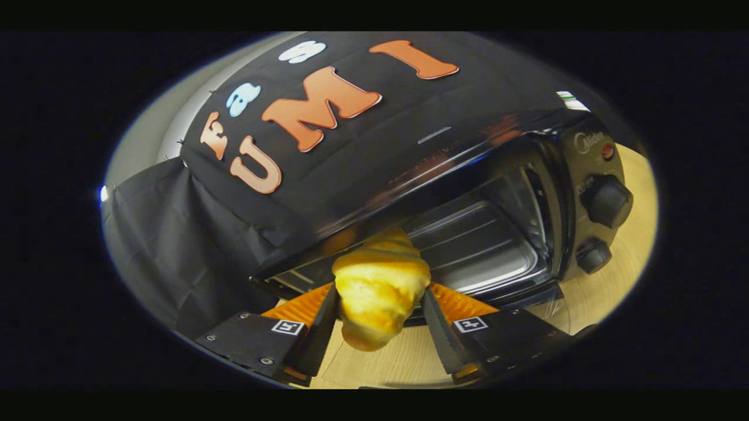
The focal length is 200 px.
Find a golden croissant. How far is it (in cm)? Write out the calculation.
Position in the image: (379, 286)
Edge pixels: (340, 314), (426, 262)
Apparent size = √((426 - 340)² + (314 - 262)²) = 100 px
Actual size ≈ 6.4 cm
Distance from the camera = focal length × actual size / apparent size = 200 × 6.4 / 100 = 12.8 cm
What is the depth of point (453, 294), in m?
0.112
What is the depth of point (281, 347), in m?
0.068
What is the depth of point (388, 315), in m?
0.115
